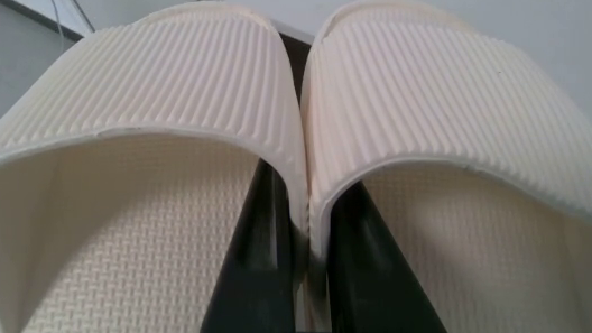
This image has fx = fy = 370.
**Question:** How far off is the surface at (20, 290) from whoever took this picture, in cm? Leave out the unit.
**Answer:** 11.6

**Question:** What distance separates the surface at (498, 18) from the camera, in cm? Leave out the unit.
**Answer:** 30.8

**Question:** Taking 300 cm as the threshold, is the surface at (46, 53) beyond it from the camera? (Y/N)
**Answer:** N

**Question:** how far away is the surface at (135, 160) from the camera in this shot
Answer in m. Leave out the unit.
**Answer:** 0.143

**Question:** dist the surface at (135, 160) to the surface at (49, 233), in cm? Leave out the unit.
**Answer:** 3.9

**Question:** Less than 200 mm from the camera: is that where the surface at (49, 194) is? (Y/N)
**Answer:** Y

